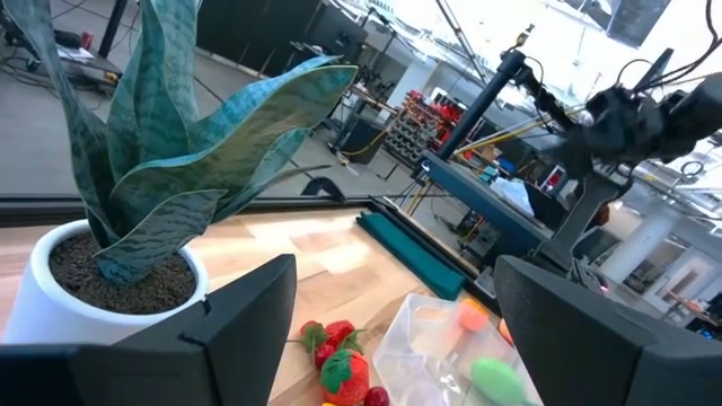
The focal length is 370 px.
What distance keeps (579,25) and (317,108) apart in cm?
504.8

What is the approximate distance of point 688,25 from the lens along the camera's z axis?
3.290 meters

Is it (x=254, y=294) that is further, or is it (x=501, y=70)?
(x=501, y=70)

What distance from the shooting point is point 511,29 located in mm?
4434

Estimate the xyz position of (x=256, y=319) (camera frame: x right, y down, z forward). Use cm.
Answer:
(-2.2, 2.3, 7.5)

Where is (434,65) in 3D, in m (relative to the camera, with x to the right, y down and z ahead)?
(0.937, -1.864, 4.824)

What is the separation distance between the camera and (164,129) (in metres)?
0.205

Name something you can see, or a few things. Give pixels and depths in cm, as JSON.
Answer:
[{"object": "tupperware", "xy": [439, 337], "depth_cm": 51.2}]

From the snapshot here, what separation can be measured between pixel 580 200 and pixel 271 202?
1.810 ft

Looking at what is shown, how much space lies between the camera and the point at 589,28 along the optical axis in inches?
160.59

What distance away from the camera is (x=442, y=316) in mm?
496

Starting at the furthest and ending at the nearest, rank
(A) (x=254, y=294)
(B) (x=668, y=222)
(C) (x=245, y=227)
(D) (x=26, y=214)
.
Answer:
(B) (x=668, y=222) > (C) (x=245, y=227) > (D) (x=26, y=214) > (A) (x=254, y=294)

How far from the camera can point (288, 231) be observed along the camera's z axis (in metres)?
0.618

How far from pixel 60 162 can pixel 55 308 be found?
2.201 meters

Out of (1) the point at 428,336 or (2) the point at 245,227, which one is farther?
(2) the point at 245,227

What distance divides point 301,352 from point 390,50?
5020mm

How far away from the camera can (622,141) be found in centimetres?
50.8

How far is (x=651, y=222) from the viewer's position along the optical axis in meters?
3.716
